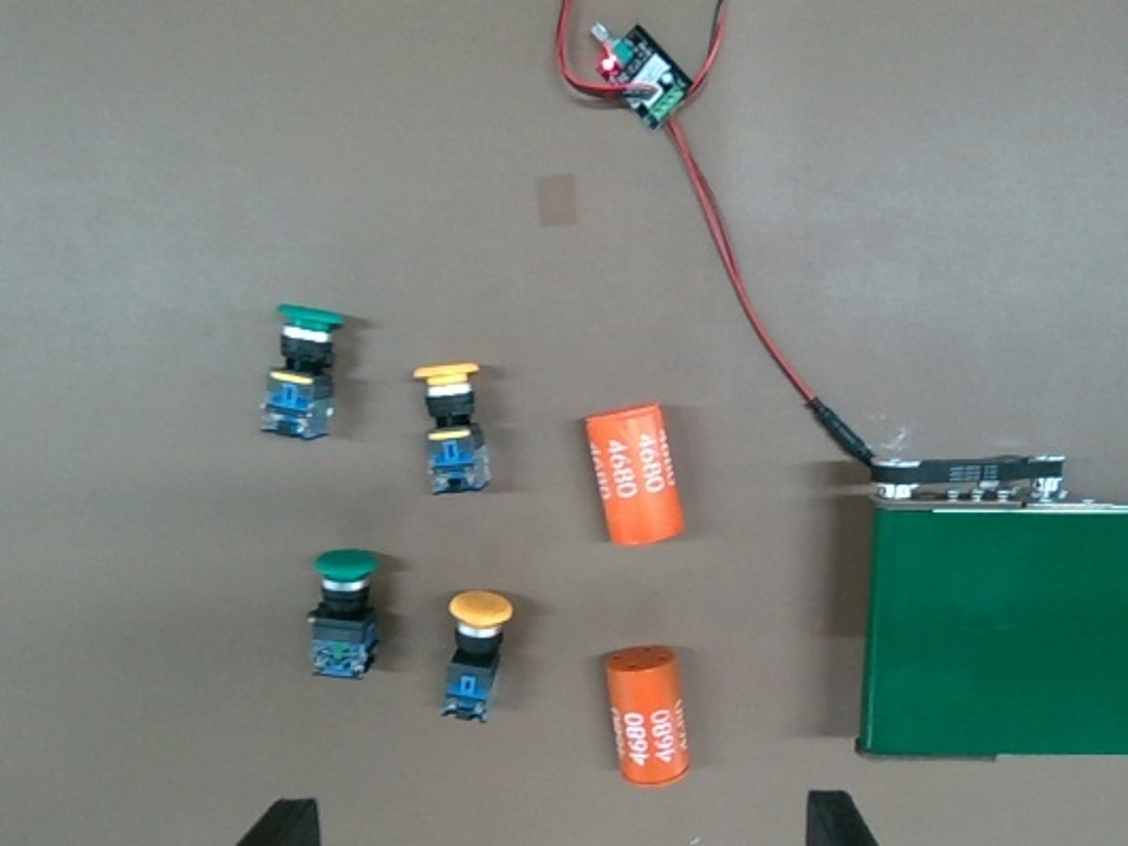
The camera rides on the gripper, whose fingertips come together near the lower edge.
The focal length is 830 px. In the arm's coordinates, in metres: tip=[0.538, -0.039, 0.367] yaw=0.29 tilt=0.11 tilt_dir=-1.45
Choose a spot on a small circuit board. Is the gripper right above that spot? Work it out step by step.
Small circuit board: pixel (644, 66)
Spot straight below the gripper: (612, 500)
Gap right in the image ≈ 0.024 m
Gap up in the image ≈ 0.251 m
Image right, in the arm's axes = (cos(yaw), sin(yaw)) = (cos(0.29), sin(0.29)) = (0.958, 0.286)
Image up, in the arm's axes = (-sin(yaw), cos(yaw)) = (-0.286, 0.958)
Move = gap right · image right + gap up · image up = 0.024 · (0.958, 0.286) + 0.251 · (-0.286, 0.958) = (-0.049, 0.247) m
New position = tip + move = (0.538, -0.039) + (-0.049, 0.247) = (0.489, 0.208) m
Length of the move = √((-0.049)² + 0.247²) = 0.252 m
Lined up (within 0.02 m)? 0.252 ≥ 0.02, so no
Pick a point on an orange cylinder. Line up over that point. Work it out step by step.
Orange cylinder: pixel (644, 672)
Spot straight below the gripper: (612, 500)
Gap right in the image ≈ 0.017 m
Gap up in the image ≈ -0.108 m
Image right, in the arm's axes = (cos(yaw), sin(yaw)) = (cos(0.29), sin(0.29)) = (0.958, 0.286)
Image up, in the arm's axes = (-sin(yaw), cos(yaw)) = (-0.286, 0.958)
Move = gap right · image right + gap up · image up = 0.017 · (0.958, 0.286) + (-0.108) · (-0.286, 0.958) = (0.047, -0.099) m
New position = tip + move = (0.538, -0.039) + (0.047, -0.099) = (0.585, -0.138) m
Length of the move = √(0.047² + (-0.099)²) = 0.110 m
Already lined up (within 0.02 m)? 0.110 ≥ 0.02, so no
